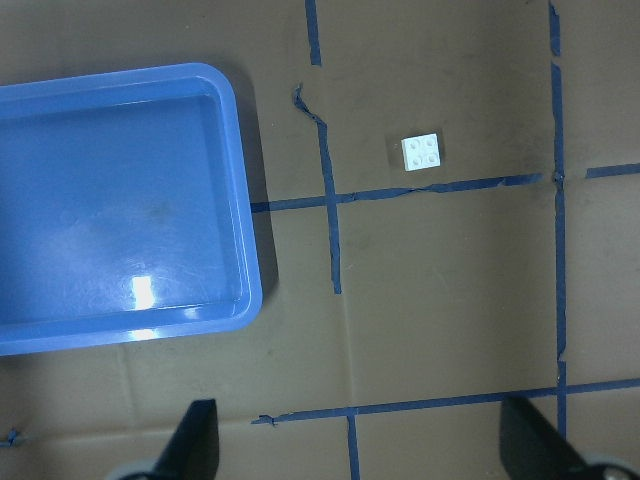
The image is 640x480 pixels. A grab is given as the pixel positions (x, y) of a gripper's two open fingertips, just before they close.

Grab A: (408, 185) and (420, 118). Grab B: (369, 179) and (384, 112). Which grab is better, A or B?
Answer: A

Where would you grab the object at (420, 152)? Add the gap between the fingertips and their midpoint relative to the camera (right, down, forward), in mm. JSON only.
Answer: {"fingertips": [[392, 157], [444, 147]], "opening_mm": 54, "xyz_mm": [95, -86, 472]}

